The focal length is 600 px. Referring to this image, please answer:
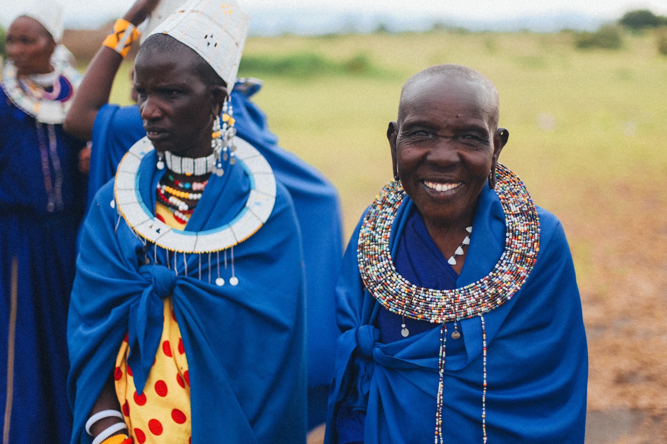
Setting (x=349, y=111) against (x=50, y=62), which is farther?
(x=349, y=111)

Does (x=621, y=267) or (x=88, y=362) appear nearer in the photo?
(x=88, y=362)

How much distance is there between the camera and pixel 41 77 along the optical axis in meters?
3.45

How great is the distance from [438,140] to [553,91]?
1743 cm

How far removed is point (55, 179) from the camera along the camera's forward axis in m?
3.30

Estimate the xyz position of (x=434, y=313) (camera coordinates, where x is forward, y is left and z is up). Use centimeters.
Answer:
(180, -31, -28)

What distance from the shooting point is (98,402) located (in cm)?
221

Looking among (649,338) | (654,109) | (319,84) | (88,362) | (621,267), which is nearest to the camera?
(88,362)

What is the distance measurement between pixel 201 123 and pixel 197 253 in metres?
0.48

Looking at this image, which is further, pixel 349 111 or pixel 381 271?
pixel 349 111

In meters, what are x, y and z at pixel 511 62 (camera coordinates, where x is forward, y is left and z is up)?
(20.65, -6.24, 5.61)

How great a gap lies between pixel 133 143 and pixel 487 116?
163 centimetres

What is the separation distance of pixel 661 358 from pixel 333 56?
21.0 meters

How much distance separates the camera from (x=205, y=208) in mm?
2247

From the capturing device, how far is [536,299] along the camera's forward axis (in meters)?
1.79

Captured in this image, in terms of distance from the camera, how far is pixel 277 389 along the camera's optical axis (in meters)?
2.34

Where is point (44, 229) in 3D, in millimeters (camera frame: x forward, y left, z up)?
(3417, 1637, -42)

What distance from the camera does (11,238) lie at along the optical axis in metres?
3.40

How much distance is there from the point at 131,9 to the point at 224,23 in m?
0.63

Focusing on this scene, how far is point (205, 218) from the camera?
2241 mm

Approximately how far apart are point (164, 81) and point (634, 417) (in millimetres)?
3536

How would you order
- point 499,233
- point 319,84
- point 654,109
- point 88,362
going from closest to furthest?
point 499,233 → point 88,362 → point 654,109 → point 319,84

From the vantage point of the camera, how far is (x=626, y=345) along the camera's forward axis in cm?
481
